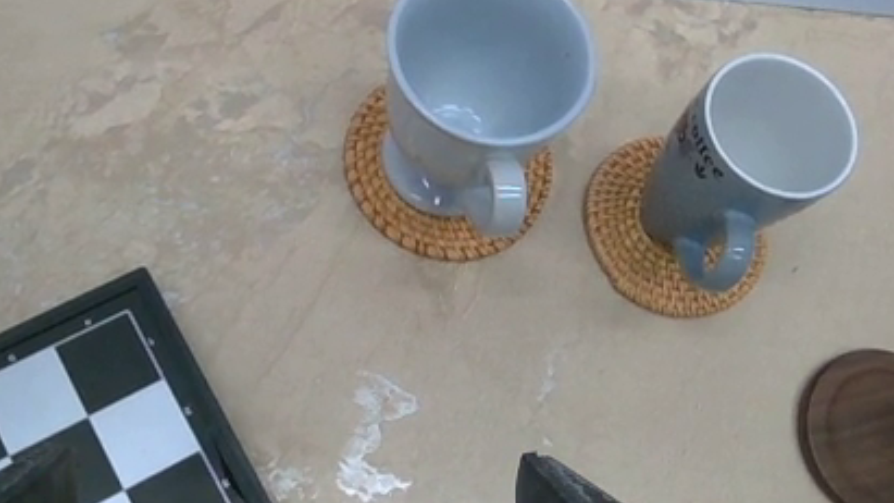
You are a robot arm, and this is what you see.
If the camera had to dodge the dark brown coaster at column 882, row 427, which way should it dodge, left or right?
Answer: left
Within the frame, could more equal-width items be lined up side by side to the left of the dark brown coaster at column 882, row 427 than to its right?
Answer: yes
